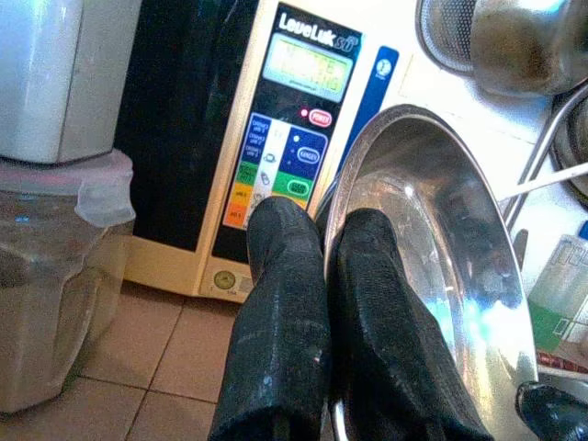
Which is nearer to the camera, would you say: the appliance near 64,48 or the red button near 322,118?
the appliance
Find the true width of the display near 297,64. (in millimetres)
roughly 35 millimetres
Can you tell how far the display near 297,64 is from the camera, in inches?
About 11.7 inches.
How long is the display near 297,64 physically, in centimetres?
6.7 centimetres or so.
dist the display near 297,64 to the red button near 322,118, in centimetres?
About 4.7 centimetres.
